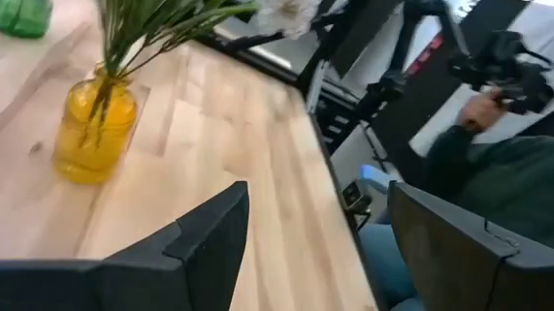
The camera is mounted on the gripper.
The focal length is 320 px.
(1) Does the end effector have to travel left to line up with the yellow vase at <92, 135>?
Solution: Yes
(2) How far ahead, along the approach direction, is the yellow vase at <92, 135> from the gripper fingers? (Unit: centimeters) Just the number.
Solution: 19.0
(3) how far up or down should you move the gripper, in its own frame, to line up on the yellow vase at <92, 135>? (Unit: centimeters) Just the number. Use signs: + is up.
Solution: -4.4
